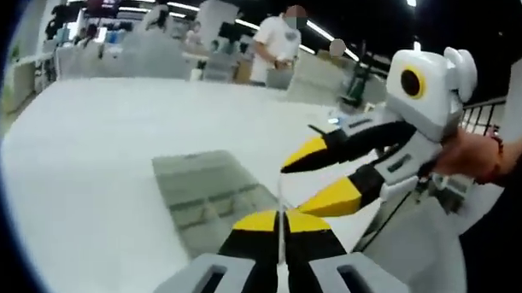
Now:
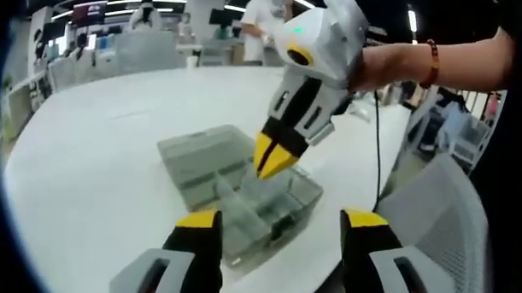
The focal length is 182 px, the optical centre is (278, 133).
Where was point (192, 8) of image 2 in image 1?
[204, 17]
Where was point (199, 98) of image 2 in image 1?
[198, 115]
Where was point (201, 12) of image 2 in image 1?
[211, 23]
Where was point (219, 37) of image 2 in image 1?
[227, 51]
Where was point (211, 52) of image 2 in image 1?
[216, 66]
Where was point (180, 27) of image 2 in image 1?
[189, 35]
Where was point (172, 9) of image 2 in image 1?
[184, 16]
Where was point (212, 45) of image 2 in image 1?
[218, 58]
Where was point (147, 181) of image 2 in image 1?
[139, 194]
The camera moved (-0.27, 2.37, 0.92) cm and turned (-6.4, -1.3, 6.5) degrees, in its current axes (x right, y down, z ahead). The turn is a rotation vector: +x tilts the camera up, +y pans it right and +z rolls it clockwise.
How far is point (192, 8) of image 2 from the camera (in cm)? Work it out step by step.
Match in image 1: (204, 17)
Lens distortion: too large to triangulate
Depth ~ 352.0 cm
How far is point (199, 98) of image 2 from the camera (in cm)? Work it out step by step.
Match in image 1: (198, 115)
Lens distortion: too large to triangulate
Depth ~ 58.3 cm
